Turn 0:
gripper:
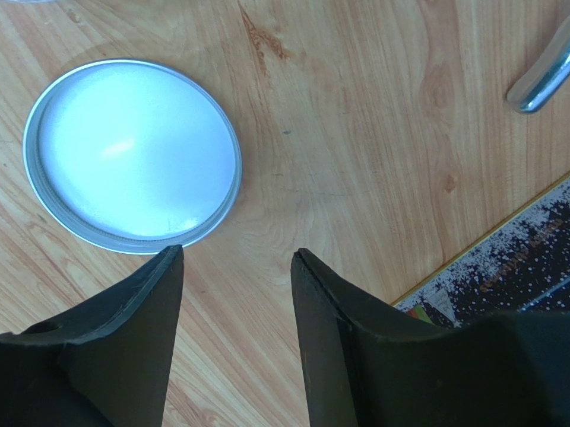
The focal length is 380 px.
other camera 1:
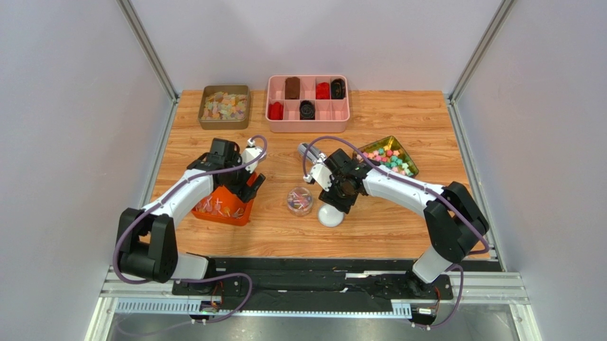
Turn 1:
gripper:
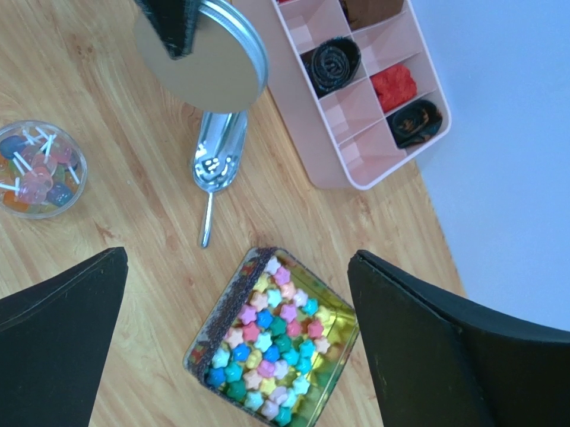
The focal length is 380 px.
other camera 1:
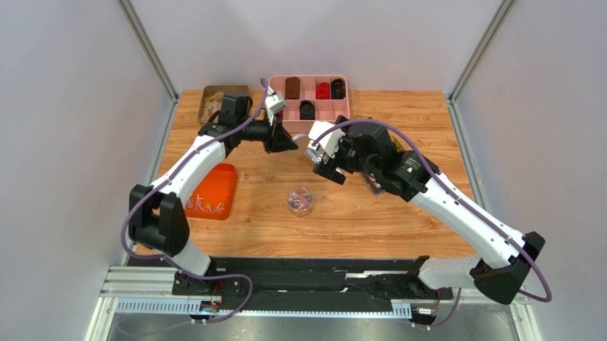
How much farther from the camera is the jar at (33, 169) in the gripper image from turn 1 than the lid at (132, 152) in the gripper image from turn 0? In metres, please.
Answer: 0.169
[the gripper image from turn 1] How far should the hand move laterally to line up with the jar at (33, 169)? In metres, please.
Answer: 0.175 to the left
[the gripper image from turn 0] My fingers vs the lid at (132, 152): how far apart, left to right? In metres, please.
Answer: 0.043 to the left
